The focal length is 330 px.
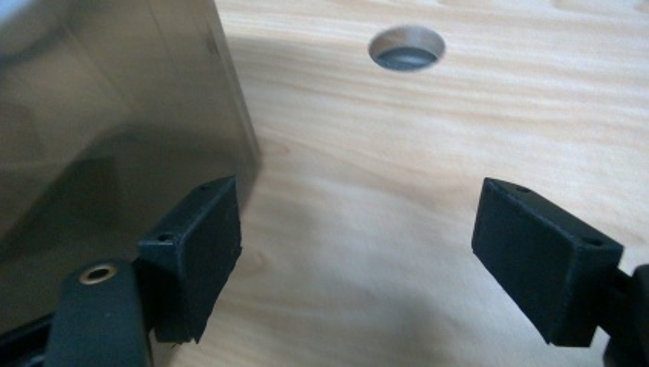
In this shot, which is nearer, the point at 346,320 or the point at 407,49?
the point at 346,320

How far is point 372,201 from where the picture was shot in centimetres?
16.2

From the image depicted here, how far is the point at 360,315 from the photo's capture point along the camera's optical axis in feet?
0.440

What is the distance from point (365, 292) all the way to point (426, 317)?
0.026m

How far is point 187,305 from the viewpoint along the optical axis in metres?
0.067

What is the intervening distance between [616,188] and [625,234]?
0.023m

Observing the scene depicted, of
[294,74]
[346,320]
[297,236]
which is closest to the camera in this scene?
[346,320]

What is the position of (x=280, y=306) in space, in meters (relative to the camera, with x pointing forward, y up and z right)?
(0.141, -0.052, -0.018)

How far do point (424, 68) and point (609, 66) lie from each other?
10.1cm

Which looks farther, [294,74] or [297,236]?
[294,74]

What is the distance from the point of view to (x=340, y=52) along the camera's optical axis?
0.229 meters

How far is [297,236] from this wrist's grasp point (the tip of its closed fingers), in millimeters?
53

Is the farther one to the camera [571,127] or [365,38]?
[365,38]

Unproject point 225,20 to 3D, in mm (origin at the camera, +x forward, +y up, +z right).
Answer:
(273, 134, -81)

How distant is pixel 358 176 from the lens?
171mm

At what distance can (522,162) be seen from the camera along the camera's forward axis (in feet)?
0.531

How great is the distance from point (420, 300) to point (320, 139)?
0.099m

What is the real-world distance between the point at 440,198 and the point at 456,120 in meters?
0.051

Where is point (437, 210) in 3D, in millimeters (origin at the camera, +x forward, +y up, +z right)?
(155, -13, 53)

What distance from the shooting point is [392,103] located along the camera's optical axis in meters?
0.196

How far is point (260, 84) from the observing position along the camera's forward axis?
22.2 cm

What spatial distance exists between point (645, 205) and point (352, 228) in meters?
0.126

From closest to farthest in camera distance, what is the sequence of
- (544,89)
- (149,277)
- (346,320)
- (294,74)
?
1. (149,277)
2. (346,320)
3. (544,89)
4. (294,74)

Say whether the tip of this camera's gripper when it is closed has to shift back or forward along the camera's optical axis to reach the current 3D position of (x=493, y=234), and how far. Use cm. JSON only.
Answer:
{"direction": "back", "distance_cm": 2.1}

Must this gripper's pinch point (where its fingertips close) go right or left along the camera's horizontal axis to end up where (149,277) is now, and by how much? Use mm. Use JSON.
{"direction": "left", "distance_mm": 44}

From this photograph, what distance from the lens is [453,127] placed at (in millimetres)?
180

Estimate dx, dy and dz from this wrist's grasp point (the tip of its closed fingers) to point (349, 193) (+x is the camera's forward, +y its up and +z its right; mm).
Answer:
(54, 1, 4)
